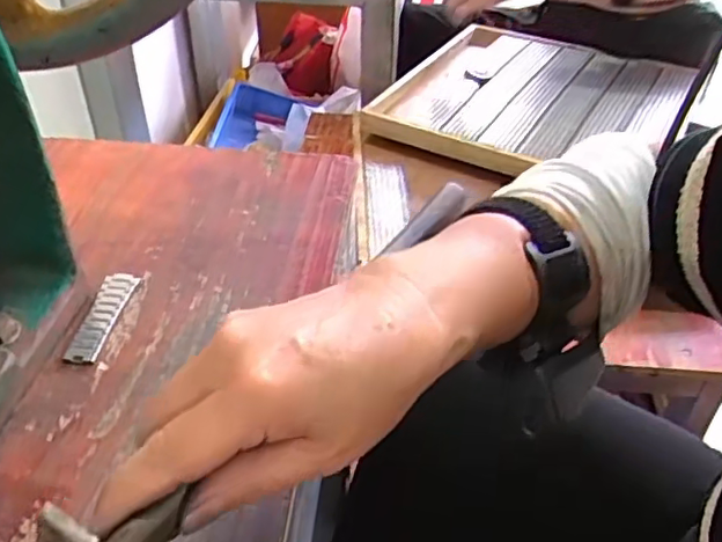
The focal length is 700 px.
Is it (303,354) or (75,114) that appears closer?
(303,354)

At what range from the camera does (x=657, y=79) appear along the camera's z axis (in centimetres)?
110.6

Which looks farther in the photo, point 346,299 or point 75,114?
point 75,114

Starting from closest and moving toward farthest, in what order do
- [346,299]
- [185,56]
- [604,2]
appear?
[346,299]
[604,2]
[185,56]

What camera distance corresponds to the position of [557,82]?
1.084 m

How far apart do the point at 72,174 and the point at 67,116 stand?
672 millimetres

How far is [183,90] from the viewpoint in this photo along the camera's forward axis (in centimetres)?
160.4

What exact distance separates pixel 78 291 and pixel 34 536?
0.149m

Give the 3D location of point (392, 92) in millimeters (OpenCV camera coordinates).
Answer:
(47, -265, 1041)

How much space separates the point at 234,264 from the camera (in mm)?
461

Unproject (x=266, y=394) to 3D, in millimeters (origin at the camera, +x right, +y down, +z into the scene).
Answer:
(-31, 40, 228)

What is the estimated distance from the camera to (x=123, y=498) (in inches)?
9.16

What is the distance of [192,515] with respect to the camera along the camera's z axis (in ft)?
0.789

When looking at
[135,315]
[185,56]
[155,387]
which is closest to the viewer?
[155,387]

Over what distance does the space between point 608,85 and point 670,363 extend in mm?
554

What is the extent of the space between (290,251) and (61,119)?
830 mm

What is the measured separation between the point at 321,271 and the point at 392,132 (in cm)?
57.2

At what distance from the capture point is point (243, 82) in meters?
1.695

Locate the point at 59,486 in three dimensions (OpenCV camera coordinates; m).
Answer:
(-0.142, 0.102, 0.332)

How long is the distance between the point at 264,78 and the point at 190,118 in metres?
0.217

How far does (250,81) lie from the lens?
1750mm

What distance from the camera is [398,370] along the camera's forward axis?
0.817 feet

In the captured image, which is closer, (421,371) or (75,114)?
(421,371)
